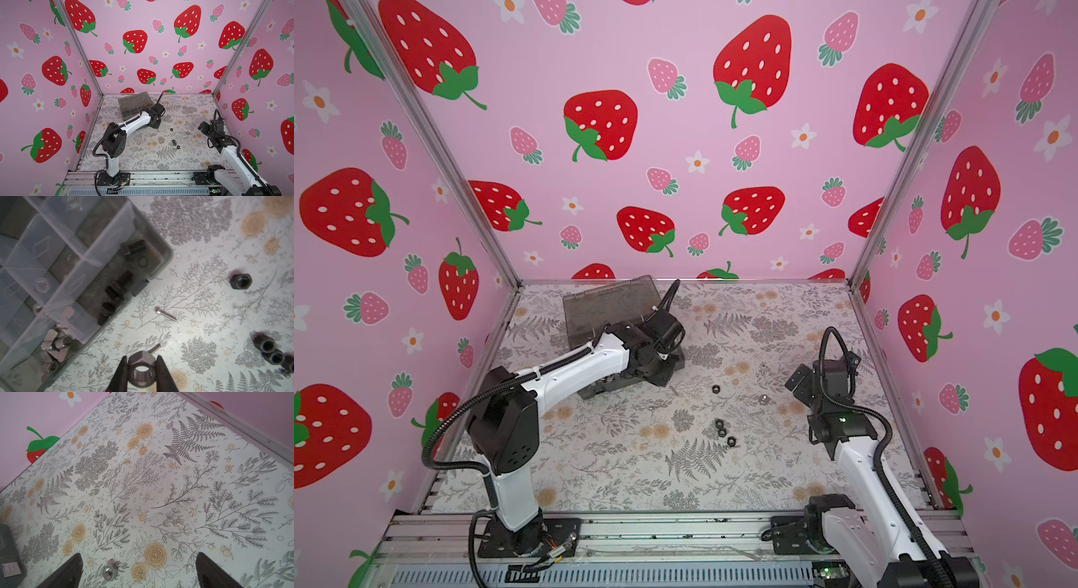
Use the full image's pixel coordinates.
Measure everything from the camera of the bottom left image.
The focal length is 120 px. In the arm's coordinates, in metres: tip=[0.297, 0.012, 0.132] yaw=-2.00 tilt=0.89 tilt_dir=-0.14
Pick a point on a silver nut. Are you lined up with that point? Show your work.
Silver nut: pixel (109, 572)
Going straight down, the gripper lands at: (163, 552)
Gap right in the picture ≈ -0.104 m
Gap up in the picture ≈ -0.035 m
Picture right, in the arm's axes = (cos(yaw), sin(yaw)) = (cos(-2.00), sin(-2.00)) = (-0.416, -0.909)
Picture up, in the arm's axes = (-sin(yaw), cos(yaw)) = (0.909, -0.416)
Move = gap right × picture right + gap up × picture up = -0.104 × (-0.416, -0.909) + (-0.035) × (0.909, -0.416) = (0.011, 0.109) m
New position = tip + move = (0.297, 0.012) + (0.011, 0.109) = (0.308, 0.121) m
Distance to move = √(0.011² + 0.109²) = 0.110 m
Lined up (within 0.02 m)? 0.110 ≥ 0.02, so no
